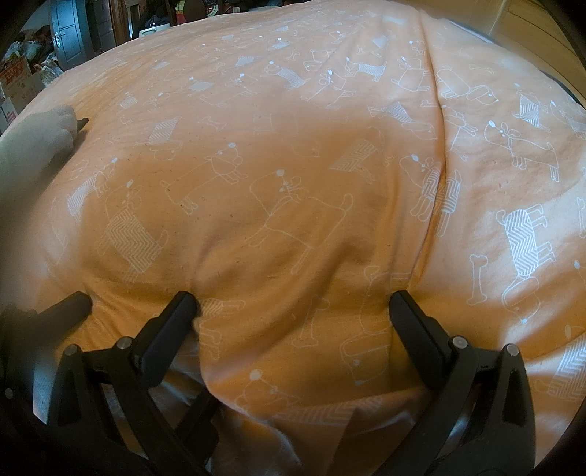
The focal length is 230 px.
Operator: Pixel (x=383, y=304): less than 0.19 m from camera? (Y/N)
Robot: Y.
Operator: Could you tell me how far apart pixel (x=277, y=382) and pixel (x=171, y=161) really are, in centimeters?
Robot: 14.8 cm.
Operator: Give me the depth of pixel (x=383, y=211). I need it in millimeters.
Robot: 111 mm.
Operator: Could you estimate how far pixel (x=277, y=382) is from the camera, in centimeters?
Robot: 7.9 cm.
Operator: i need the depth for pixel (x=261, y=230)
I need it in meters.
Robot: 0.110 m.
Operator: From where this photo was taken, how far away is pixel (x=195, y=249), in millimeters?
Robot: 107 mm.
